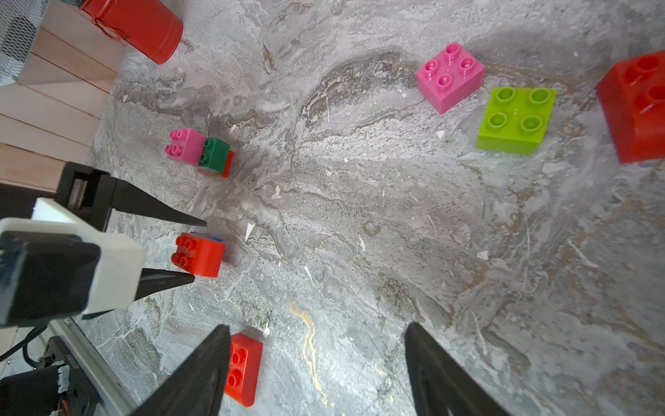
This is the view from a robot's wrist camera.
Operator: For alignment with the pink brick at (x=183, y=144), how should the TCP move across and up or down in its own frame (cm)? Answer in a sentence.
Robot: It's 14.5 cm left and 3.2 cm up in the gripper's frame.
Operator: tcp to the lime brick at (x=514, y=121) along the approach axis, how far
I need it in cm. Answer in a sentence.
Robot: Projected onto the approach axis, the distance from the fingertips to the lime brick at (x=514, y=121) comes to 8.8 cm.
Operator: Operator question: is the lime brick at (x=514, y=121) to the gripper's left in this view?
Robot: No.
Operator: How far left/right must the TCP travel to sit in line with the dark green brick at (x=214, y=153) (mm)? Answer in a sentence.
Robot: Measured left/right from the fingertips, the dark green brick at (x=214, y=153) sits 117 mm left.
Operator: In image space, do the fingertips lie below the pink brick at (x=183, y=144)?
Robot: Yes.
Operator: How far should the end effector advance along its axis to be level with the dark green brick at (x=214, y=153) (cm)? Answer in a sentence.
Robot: Measured along the approach axis, the fingertips are short of the dark green brick at (x=214, y=153) by 18.7 cm.
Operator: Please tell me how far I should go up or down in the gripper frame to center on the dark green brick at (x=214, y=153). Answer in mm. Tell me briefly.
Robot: Shift 21 mm up.
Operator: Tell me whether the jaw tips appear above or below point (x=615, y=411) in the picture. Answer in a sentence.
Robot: The jaw tips appear above point (x=615, y=411) in the picture.
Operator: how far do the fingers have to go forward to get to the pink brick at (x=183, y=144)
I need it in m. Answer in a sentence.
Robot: The pink brick at (x=183, y=144) lies ahead of the gripper tips, along the gripper axis, by 0.182 m.
